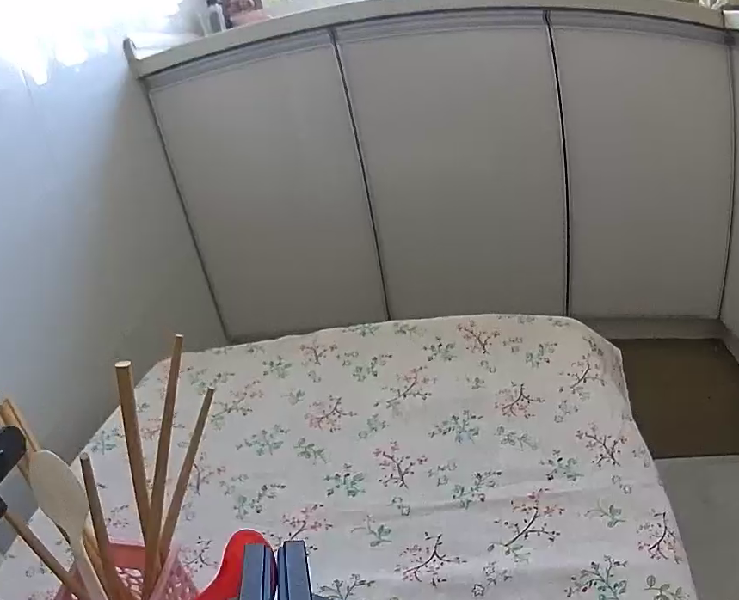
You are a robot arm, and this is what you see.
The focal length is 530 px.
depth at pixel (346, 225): 1106 mm
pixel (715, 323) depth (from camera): 1099 mm
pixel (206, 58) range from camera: 964 mm
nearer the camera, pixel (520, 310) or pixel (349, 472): Pixel (349, 472)
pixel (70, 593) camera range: 262 mm
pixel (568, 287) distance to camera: 1109 mm
